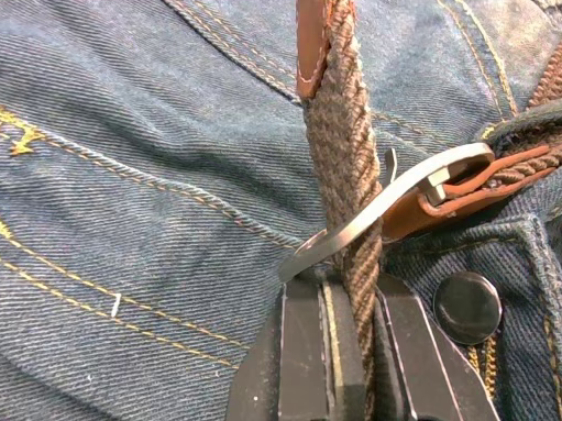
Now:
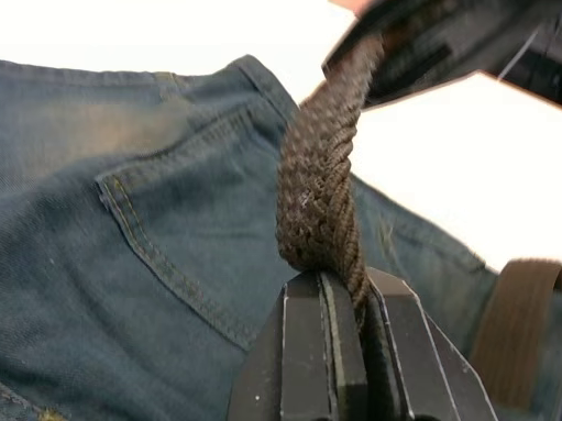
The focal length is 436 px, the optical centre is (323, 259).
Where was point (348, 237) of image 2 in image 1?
moved
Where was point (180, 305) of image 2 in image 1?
[165, 6]
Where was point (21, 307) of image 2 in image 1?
out of view
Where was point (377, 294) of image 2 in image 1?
on the gripper
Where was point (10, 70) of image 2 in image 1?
out of view
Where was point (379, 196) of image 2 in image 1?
out of view
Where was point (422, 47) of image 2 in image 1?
out of view
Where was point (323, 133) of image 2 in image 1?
moved
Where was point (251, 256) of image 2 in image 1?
out of view
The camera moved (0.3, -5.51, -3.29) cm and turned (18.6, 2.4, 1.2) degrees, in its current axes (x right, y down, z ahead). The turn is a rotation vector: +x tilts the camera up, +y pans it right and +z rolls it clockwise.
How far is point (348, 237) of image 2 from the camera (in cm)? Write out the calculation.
Same point in image 1: it moved, so can't triangulate
Estimated depth: about 7.6 cm
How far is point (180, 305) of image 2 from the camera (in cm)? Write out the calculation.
Same point in image 1: (165, 6)
Lens distortion: small
Without the rotation = (165, 6) rotated by (-18.6, -2.4, -1.2) degrees = (161, 171)
Parallax in y = 171 - 305 = -134 px
Pixels from centre = 171 - 259 = -88 px
Depth = (focal length * move down - pixels from centre * move ahead) / parallax = (436 * (-5.51) - (-88) * (-3.29)) / (-134) = (-2402.36 - 289.52) / (-134) = -2691.88 / (-134) = 20.1 cm
